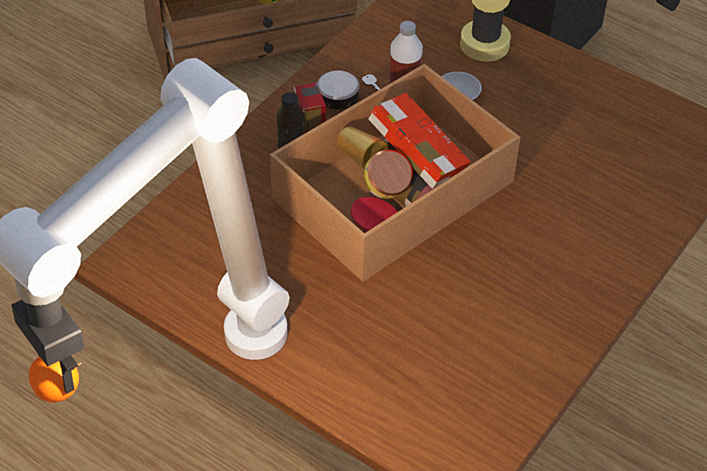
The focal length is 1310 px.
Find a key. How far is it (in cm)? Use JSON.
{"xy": [370, 81], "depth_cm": 267.0}
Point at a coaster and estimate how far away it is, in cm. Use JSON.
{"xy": [370, 212], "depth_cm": 238.9}
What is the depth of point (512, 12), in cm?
361.8
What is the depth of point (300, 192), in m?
2.350
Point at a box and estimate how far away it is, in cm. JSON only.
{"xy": [311, 105], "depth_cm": 249.7}
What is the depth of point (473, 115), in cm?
248.0
